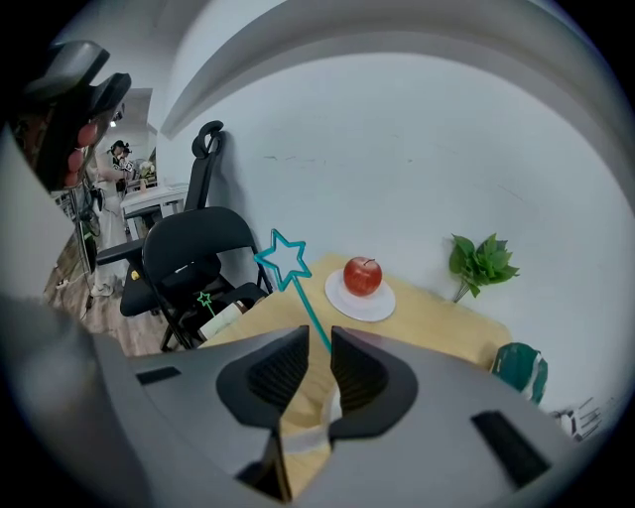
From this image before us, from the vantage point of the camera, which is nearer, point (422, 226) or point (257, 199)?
point (422, 226)

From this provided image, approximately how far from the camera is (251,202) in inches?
25.00

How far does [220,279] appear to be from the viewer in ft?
3.61

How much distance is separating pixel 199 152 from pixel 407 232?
895 millimetres

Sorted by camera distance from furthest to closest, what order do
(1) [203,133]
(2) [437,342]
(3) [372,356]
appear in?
(1) [203,133]
(2) [437,342]
(3) [372,356]

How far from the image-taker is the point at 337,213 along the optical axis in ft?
1.42

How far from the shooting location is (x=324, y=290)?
0.32 metres

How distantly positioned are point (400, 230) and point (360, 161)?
206 mm

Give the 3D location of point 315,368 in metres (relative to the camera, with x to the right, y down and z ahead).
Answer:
(-0.007, 0.162, 0.180)

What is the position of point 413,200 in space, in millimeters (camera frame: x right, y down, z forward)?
(222, -125, 314)

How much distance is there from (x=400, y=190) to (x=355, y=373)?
37.5 cm

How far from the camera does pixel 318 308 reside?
278 millimetres

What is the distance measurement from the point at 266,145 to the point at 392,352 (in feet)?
2.19

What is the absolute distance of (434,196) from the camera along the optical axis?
0.28 m

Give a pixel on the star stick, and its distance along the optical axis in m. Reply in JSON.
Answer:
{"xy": [284, 259], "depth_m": 0.641}

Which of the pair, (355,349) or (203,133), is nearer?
(355,349)

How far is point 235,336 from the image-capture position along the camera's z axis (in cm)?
19.7

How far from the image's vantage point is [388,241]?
0.38 metres
